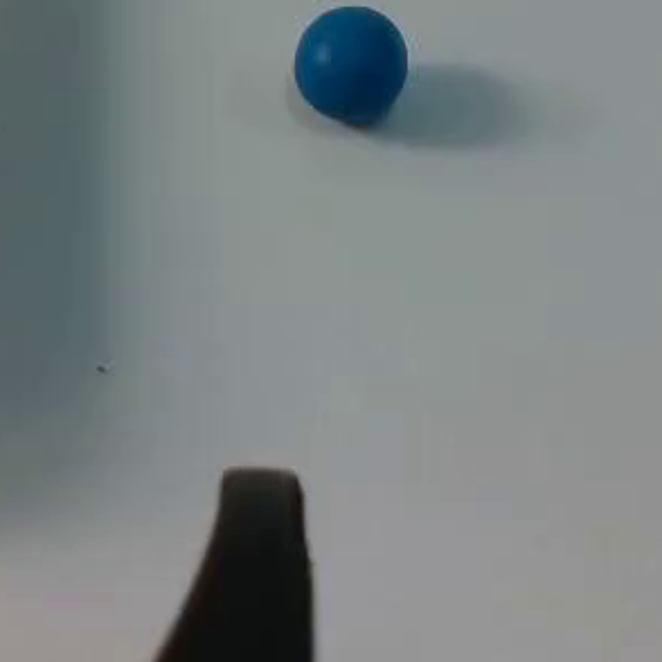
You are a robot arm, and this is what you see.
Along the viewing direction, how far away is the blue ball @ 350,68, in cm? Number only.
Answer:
50.3
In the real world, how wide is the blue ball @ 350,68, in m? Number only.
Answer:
0.041
